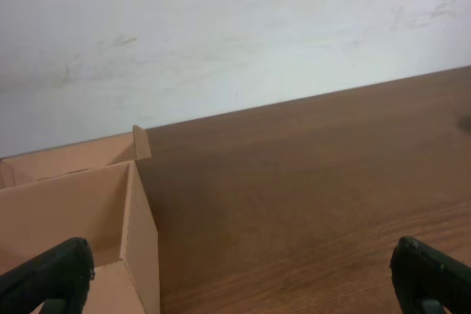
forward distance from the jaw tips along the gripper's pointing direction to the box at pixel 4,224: 16.8 cm
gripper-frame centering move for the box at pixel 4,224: left: 24.2 cm / down: 13.5 cm
